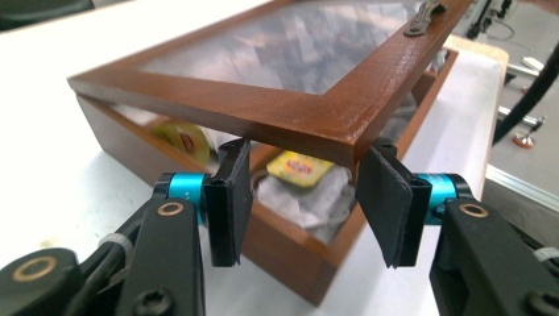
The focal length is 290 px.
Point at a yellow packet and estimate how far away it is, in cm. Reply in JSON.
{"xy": [301, 169], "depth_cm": 15.1}
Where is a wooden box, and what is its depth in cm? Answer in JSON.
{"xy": [324, 124], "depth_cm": 9.4}
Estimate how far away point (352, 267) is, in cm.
16.6
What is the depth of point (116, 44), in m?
0.346
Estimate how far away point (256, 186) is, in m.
0.148
